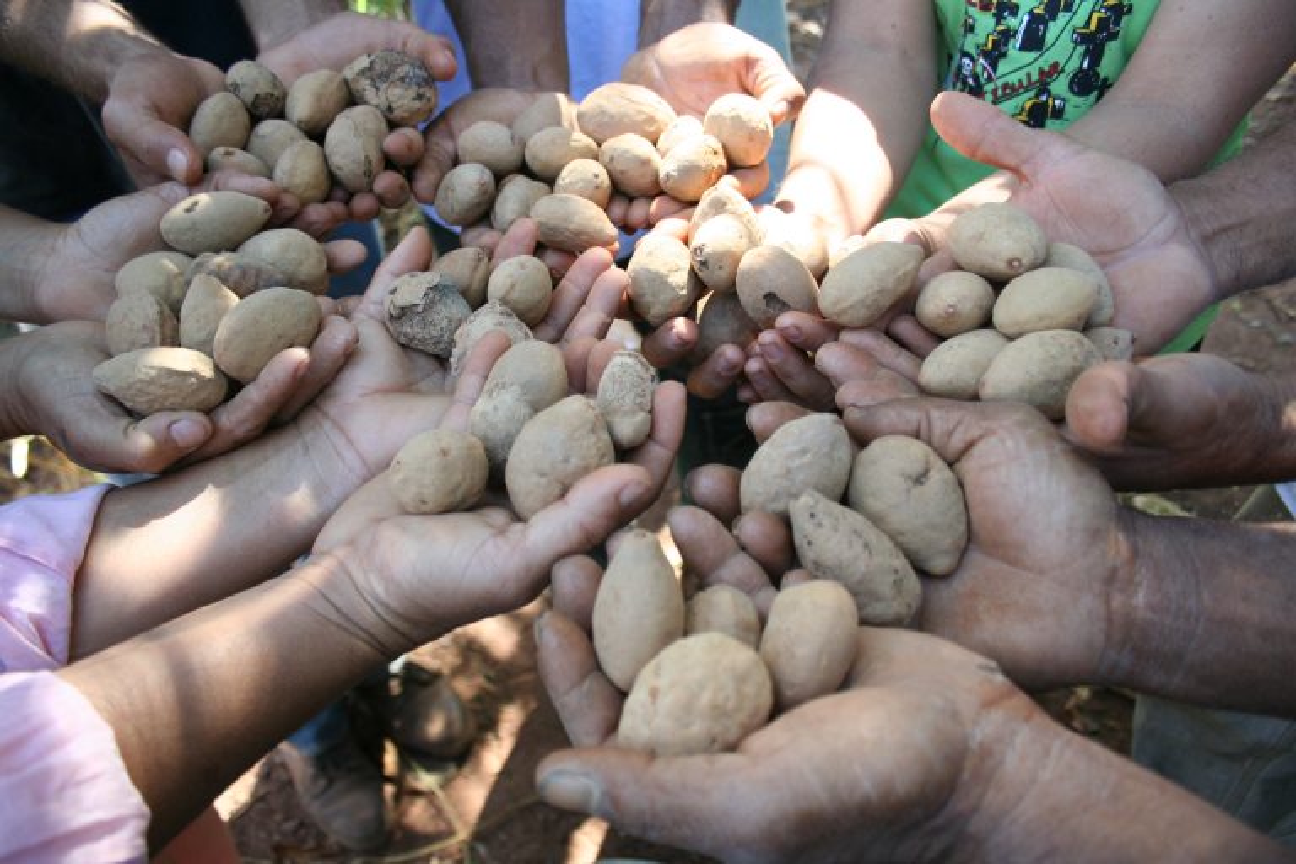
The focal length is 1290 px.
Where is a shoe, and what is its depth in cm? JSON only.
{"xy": [341, 793], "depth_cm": 135.7}
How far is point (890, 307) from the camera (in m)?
1.06
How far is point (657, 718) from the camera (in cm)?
75.7
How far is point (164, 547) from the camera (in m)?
0.98
